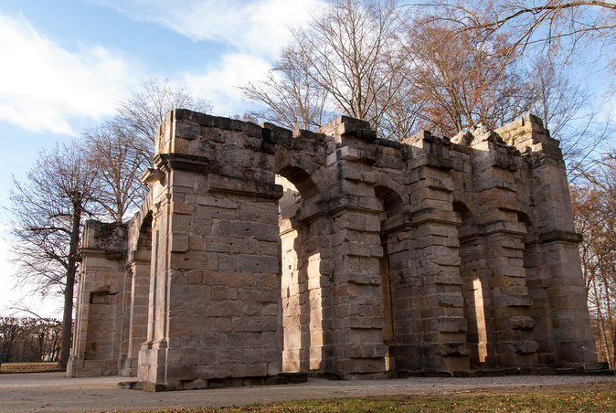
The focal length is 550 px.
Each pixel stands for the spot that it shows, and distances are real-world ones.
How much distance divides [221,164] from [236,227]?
1152mm

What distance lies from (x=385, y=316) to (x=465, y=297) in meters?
2.18

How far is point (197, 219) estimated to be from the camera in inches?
379

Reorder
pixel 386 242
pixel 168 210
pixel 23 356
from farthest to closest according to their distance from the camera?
pixel 23 356, pixel 386 242, pixel 168 210

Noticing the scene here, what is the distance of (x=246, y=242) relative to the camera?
993 cm

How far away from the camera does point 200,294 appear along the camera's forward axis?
9.28 meters

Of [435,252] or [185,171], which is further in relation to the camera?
[435,252]

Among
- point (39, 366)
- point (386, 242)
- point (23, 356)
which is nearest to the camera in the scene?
point (386, 242)

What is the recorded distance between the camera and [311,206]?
12.1 metres

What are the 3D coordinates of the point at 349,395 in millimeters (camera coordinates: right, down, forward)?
(562, 2549, 7433)

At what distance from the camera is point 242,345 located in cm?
939

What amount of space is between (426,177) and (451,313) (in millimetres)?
3134

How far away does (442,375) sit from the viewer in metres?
11.3

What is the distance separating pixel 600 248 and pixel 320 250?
47.9ft

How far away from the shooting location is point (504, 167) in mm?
14163

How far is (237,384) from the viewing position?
9143mm

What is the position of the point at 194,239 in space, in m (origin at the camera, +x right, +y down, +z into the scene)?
(-1.93, 0.57, 9.48)

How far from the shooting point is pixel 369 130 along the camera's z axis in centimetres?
1238

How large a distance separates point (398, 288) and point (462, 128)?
11198 millimetres

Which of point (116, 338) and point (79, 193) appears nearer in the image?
point (116, 338)

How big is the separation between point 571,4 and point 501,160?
5.90m

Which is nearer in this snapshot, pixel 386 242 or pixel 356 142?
pixel 356 142

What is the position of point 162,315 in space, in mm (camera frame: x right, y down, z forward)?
(-2373, 1780, 9082)
